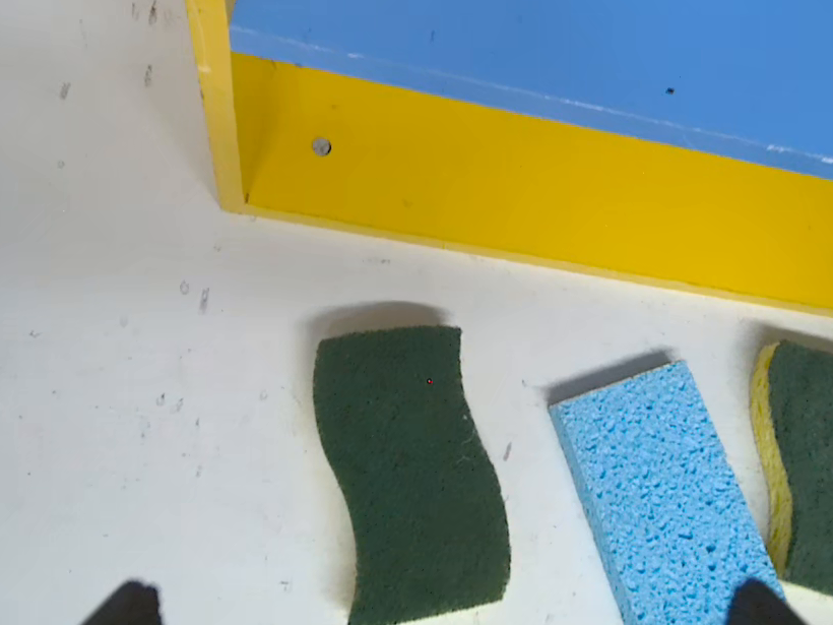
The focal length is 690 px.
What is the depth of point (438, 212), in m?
0.35
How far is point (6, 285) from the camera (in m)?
0.31
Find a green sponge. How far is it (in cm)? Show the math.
Pixel: (396, 427)
Edge pixels: (339, 484), (490, 461)
Size in pixels = √((490 − 339)² + (484 − 461)²) = 153 px
True size ≈ 6.6 cm
Distance from the camera = focal length × true size ÷ size in pixels = 690 × 6.6 ÷ 153 = 29.8 cm
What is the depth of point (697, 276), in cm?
37.3
